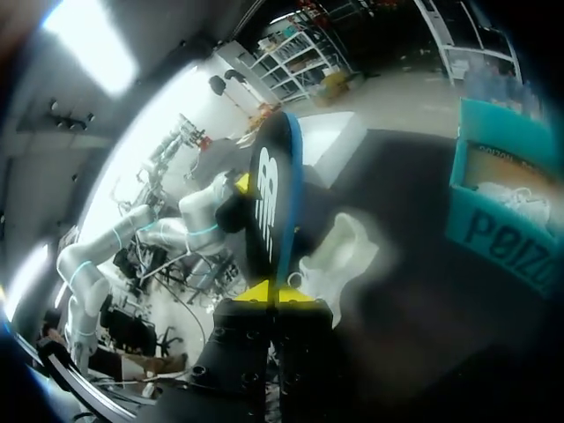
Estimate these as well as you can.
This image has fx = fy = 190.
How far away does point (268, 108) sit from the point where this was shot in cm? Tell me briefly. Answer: Its depth is about 460.5 cm.
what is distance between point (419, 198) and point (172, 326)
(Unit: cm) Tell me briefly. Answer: roughly 312.9 cm
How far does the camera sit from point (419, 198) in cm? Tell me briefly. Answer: 34.0 cm or so.
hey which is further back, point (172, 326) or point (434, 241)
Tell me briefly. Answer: That would be point (172, 326).
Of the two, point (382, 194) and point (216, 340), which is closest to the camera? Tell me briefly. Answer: That's point (216, 340).
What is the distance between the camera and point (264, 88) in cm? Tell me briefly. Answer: Estimated at 432.2 cm.
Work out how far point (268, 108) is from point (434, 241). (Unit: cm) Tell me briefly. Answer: Somewhere around 528.0 cm.
